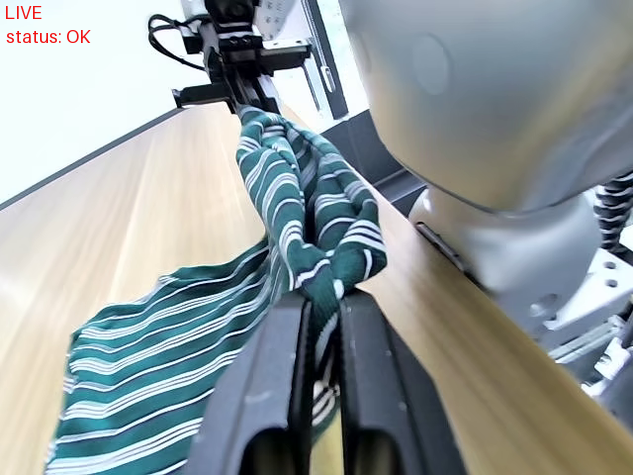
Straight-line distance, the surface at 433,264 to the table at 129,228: 39.7 centimeters.
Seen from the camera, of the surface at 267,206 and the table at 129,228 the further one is the table at 129,228.
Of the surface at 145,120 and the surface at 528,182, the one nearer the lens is the surface at 528,182.
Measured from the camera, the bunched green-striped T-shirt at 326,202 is 11.8 centimeters away.
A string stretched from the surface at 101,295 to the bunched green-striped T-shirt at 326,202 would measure 31.6 centimeters.
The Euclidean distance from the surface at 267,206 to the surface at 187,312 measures 17.6 centimeters.
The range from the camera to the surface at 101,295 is 31.9 centimeters.
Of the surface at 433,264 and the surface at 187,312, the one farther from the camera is the surface at 187,312.
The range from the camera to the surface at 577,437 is 12.7 centimeters.
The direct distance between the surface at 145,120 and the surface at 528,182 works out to 91.2 centimeters.
